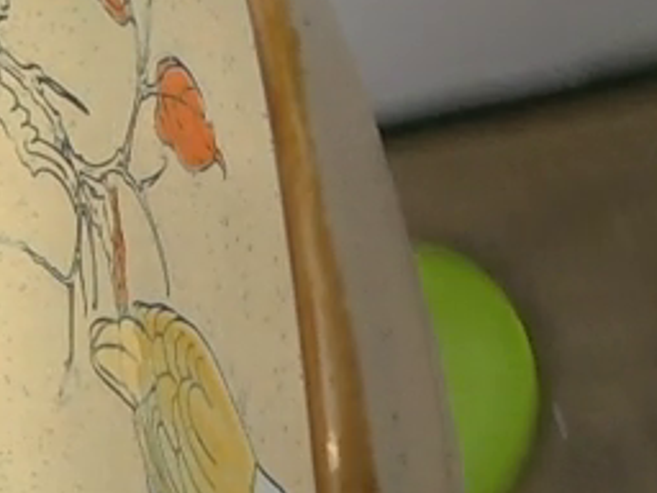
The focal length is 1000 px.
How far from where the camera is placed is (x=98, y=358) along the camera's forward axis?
7.47 inches

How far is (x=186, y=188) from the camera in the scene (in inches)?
5.92

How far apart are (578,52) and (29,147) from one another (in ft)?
1.317

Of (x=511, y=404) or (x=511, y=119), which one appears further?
(x=511, y=119)

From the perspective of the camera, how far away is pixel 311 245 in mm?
70

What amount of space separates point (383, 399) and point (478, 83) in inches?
19.81

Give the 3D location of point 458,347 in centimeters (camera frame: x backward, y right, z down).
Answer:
(-46.1, 6.0, 4.7)

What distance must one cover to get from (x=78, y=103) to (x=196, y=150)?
0.141 ft

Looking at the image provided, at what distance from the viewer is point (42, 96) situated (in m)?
0.188

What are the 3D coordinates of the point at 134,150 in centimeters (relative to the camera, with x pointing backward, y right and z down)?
(-16.5, -3.1, -1.6)

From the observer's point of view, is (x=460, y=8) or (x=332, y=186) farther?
(x=460, y=8)

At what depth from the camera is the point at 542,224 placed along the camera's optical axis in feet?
1.606

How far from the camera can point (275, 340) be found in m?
0.135

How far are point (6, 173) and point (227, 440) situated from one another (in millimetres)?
86

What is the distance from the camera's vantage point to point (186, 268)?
0.507ft

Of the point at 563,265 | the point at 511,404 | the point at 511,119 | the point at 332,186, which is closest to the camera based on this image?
the point at 332,186

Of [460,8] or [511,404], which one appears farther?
[460,8]

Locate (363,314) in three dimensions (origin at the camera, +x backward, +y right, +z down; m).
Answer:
(-0.072, 0.003, 0.005)

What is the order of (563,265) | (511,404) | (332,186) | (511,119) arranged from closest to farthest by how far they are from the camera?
(332,186) < (511,404) < (563,265) < (511,119)

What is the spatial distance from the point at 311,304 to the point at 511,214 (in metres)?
0.439

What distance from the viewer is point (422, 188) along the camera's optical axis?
525 millimetres

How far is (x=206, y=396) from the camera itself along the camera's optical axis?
15.5cm
